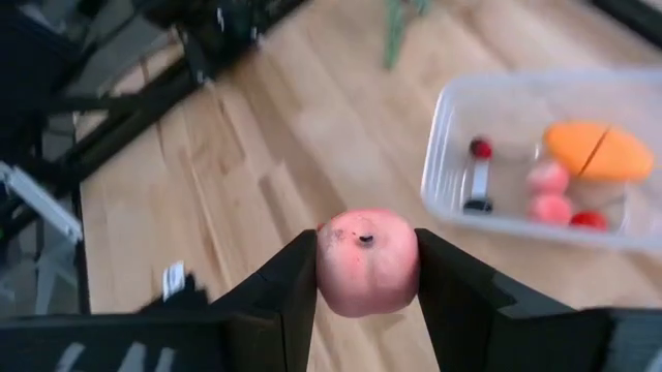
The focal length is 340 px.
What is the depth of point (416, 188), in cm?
35.0
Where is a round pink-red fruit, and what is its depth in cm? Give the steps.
Position in the image: (368, 257)
Opposite edges: (368, 209), (368, 314)
Size in the image = 314 − 209 = 105 px
Real size ≈ 2.9 cm
Distance = focal length × real size / size in the image = 340 × 2.9 / 105 = 9.4 cm
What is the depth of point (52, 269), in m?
1.685
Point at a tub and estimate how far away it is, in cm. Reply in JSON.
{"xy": [538, 155], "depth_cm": 31.3}
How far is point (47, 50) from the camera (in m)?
2.345
